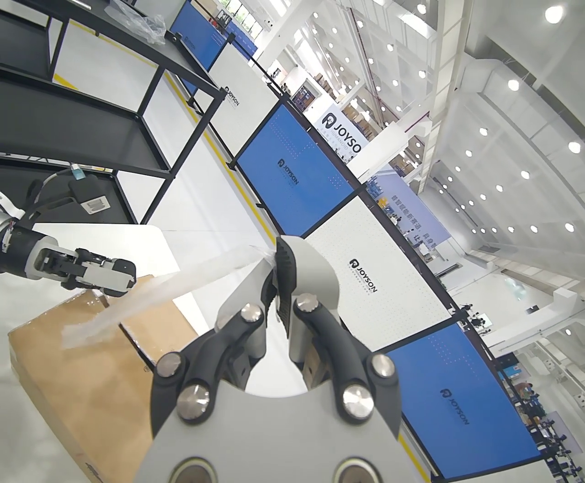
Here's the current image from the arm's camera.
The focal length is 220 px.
From where the camera sits, does point [262, 372] lie nearer than point [340, 230]?

yes

Where along the depth axis is point [113, 388], counting from the camera in inches? No need to be exact. Leave out the unit.

13

Is point [444, 367] located more distant from the camera compared to point [103, 338]?

yes

What's the range from the camera to point [319, 440] in inches? No need to be exact. Leave out the unit.

2

I'd like to know the distance between point [113, 388] and point [340, 230]. Report lengths in inches. No need to be exact. Leave out the unit.

83

In this picture, how far from the camera is point [329, 348] in inches? No need to be exact. Leave out the unit.

3

Point [319, 440] and point [103, 338]: distance in inches? No need to be exact. Leave out the unit.

17

